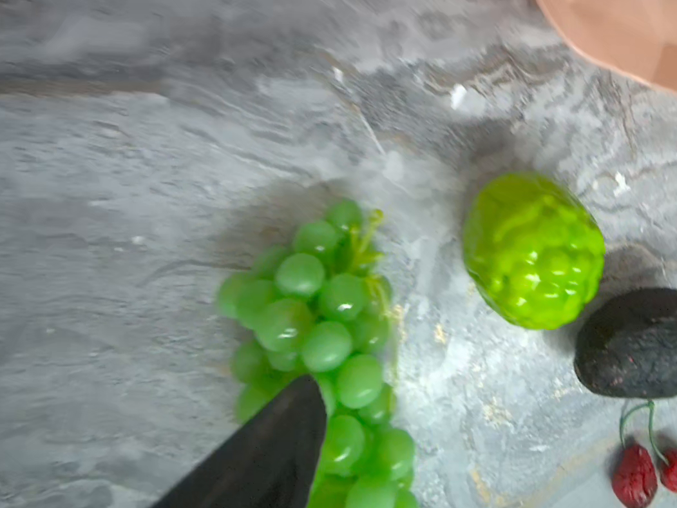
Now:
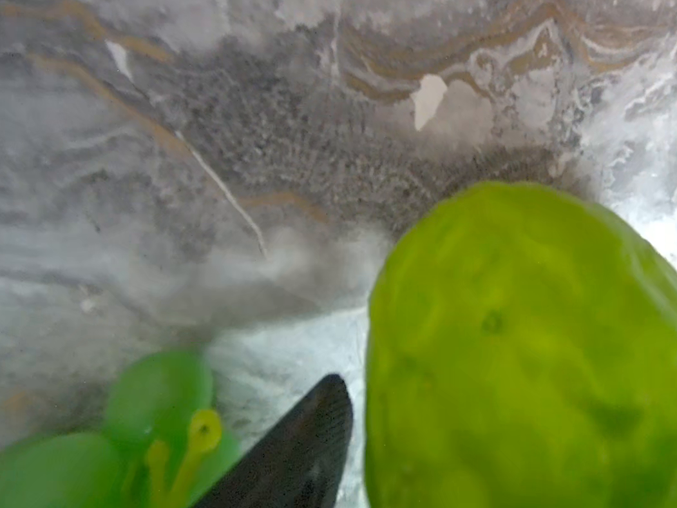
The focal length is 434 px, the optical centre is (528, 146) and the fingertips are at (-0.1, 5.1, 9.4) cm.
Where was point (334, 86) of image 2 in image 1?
[419, 88]
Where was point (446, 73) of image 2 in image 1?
[465, 84]
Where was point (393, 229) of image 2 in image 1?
[441, 155]
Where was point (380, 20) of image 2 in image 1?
[439, 62]
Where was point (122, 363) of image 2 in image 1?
[315, 215]
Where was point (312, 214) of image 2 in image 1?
[406, 146]
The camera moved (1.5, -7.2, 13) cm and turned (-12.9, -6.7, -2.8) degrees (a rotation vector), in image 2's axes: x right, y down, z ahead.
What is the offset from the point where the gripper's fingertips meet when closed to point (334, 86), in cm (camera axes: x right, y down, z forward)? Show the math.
Same point in image 1: (419, 88)
Lens distortion: small
Corrected for the turn = (419, 88) rotated by (12.9, 6.7, 2.8) degrees = (473, -18)
Disparity in x = 473 - 334 = 139 px
Pixels from centre = 473 - 528 = -55 px
Depth = (focal length * move right - pixels from centre * move ahead) / disparity = (434 * 1.5 - (-55) * 13) / 139 = (651 - (-715)) / 139 = 1366 / 139 = 9.8 cm
Right of the camera = (x - centre x) * depth / focal length = (334 - 528) * 9.8 / 434 = -4.4 cm
Down from the camera = (y - centre y) * depth / focal length = (86 - 146) * 9.8 / 434 = -1.4 cm
Offset = (right, down, depth) - fingertips = (-4.4, -1.4, 9.8) - (-0.1, 5.1, 9.4) = (-4.3, -6.5, 0.4) cm
Between the fingers? no
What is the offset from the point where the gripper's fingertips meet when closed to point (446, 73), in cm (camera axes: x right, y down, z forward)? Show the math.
Same point in image 1: (465, 84)
Lens distortion: small
Corrected for the turn = (465, 84) rotated by (12.9, 6.7, 2.8) degrees = (520, -22)
Disparity in y = -22 - 73 = -95 px
Pixels from centre = -22 - 146 = -168 px
Depth = (focal length * move down - pixels from centre * move ahead) / disparity = (434 * (-7.2) - (-168) * 13) / (-95) = (-3124.8 - (-2184)) / (-95) = -940.8 / (-95) = 9.9 cm
Right of the camera = (x - centre x) * depth / focal length = (446 - 528) * 9.9 / 434 = -1.9 cm
Down from the camera = (y - centre y) * depth / focal length = (73 - 146) * 9.9 / 434 = -1.7 cm
Offset = (right, down, depth) - fingertips = (-1.9, -1.7, 9.9) - (-0.1, 5.1, 9.4) = (-1.8, -6.8, 0.5) cm
Between the fingers? no
